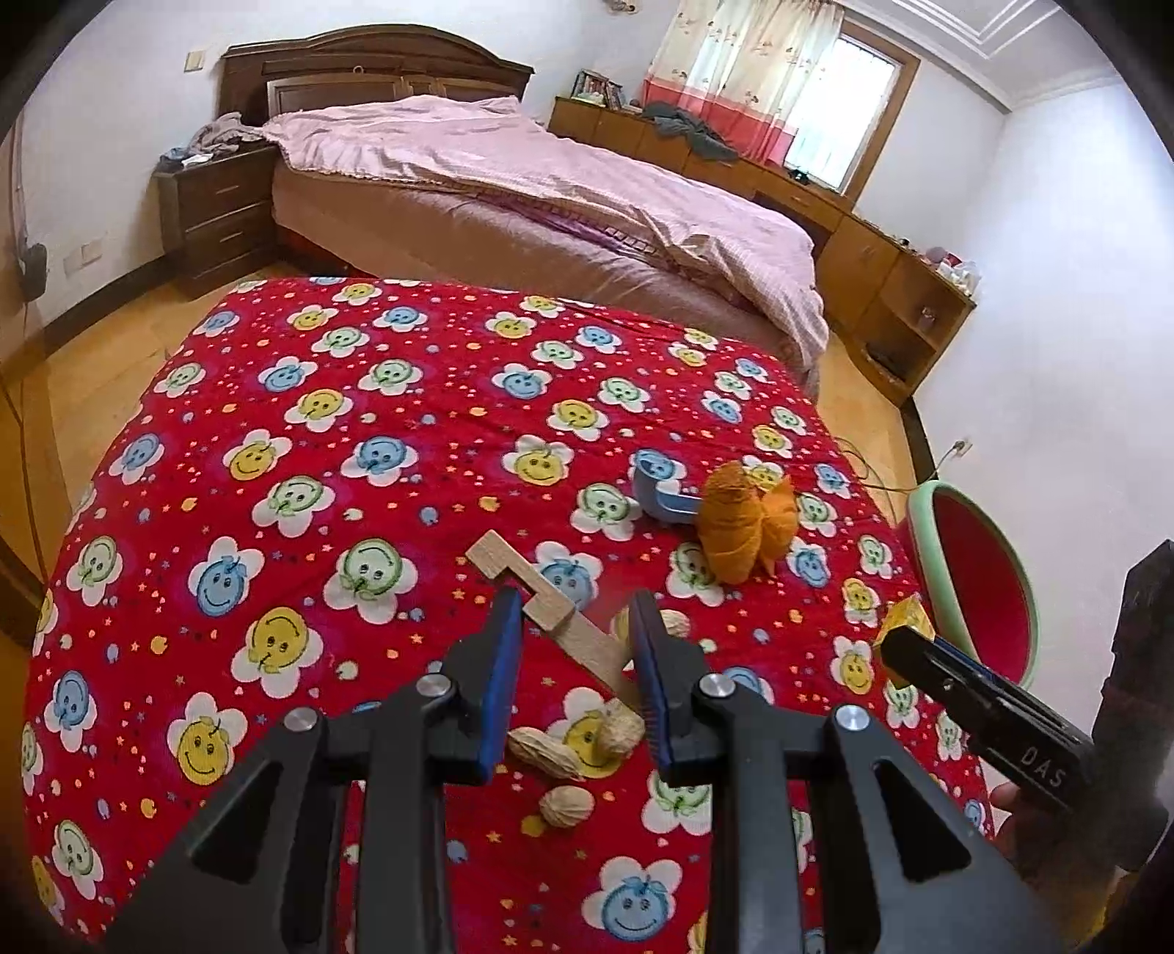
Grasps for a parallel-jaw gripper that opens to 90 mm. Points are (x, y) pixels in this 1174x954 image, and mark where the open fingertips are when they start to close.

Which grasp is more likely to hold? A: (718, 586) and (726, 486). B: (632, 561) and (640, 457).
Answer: A

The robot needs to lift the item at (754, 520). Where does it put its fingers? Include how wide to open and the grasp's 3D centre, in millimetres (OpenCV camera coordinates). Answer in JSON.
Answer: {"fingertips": [[694, 472], [727, 597]], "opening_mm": 82, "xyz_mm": [68, 23, 233]}

